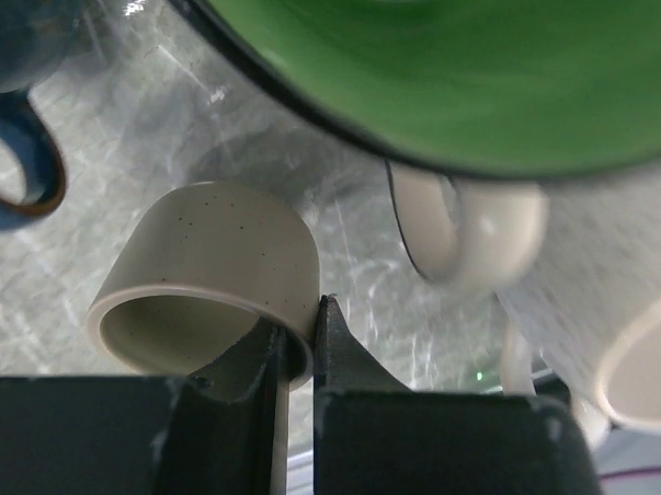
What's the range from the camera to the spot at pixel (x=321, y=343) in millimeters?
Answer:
102 mm
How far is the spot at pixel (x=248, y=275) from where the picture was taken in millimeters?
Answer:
114 mm
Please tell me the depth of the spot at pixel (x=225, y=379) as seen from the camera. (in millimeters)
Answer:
76 mm
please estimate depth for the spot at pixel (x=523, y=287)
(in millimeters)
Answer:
139 mm
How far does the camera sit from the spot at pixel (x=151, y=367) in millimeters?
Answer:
142 mm
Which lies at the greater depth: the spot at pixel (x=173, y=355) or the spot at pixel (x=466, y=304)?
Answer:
the spot at pixel (x=466, y=304)
